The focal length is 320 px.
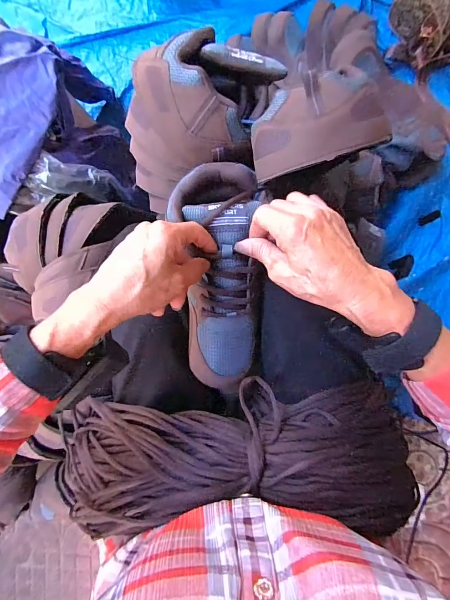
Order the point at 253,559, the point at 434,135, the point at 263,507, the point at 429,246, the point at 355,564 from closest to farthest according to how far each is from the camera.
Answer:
the point at 355,564
the point at 253,559
the point at 263,507
the point at 434,135
the point at 429,246

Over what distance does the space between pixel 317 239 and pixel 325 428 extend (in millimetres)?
194

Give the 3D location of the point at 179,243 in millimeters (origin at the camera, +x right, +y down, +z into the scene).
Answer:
(-38, -47, 270)

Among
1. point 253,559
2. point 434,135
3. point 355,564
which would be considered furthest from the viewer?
point 434,135

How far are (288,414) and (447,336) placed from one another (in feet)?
0.557

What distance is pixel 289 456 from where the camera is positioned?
0.304 metres

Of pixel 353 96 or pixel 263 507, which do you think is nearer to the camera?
pixel 263 507

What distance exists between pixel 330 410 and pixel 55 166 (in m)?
0.539

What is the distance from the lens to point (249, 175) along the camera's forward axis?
339 millimetres

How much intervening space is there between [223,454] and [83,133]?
60.6cm

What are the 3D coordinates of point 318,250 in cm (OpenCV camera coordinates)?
(7.1, -3.8, 24.9)

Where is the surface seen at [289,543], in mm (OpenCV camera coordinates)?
(45, 168, 225)

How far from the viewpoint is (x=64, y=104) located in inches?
21.44

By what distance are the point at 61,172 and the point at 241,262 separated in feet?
1.271

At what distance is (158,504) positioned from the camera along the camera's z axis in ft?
1.022

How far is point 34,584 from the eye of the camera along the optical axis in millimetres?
847

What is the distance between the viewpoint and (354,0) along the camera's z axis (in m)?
0.745

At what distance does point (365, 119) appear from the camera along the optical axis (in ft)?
0.974

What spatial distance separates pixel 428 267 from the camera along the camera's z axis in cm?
74.3

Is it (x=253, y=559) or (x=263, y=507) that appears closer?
(x=253, y=559)

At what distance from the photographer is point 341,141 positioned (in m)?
0.297

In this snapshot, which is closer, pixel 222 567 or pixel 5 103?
pixel 222 567

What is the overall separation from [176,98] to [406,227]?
63.1cm
